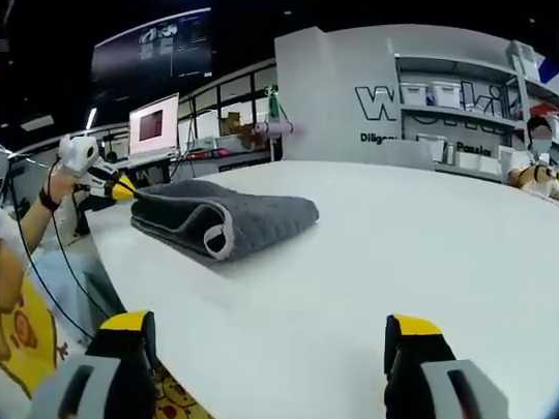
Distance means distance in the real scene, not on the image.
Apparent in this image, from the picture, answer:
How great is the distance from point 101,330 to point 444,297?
25.7cm

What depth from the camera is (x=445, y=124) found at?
6.169 ft

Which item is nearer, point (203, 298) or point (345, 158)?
point (203, 298)

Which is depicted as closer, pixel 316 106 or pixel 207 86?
pixel 316 106

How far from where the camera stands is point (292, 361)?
120mm

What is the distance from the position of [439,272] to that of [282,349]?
0.624 ft

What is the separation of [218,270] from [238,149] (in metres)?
2.897

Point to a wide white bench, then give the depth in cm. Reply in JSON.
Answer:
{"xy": [405, 258], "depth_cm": 23.0}

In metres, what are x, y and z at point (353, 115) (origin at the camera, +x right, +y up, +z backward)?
(0.967, 1.223, -2.530)

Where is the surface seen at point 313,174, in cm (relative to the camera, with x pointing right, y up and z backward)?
(13.2, 13.8, -84.0)

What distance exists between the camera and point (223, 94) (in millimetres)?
4220

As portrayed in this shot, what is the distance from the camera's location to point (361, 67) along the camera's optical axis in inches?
88.05

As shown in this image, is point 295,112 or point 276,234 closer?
point 276,234

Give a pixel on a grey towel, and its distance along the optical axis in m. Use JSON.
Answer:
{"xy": [224, 217], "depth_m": 0.209}

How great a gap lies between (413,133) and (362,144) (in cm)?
70.0

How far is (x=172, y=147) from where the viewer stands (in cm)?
75.2

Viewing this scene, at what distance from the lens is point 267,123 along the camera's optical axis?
246.2 cm

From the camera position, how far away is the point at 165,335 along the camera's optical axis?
0.136m

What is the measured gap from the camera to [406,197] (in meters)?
0.481
